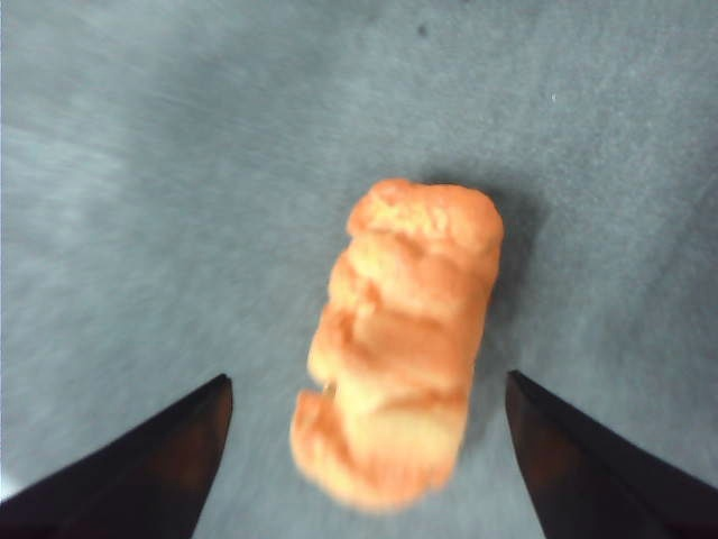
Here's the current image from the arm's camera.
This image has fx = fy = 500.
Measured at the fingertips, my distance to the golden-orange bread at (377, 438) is 0.042 metres.
